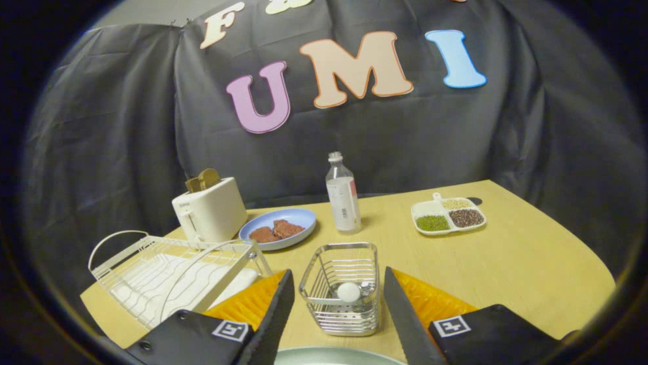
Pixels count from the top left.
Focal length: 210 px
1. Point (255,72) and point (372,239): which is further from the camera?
point (255,72)
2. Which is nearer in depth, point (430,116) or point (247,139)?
point (430,116)
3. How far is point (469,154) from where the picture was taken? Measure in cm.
58.1 cm
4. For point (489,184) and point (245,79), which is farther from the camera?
point (245,79)
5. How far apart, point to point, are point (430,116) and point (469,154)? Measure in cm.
19.5 cm
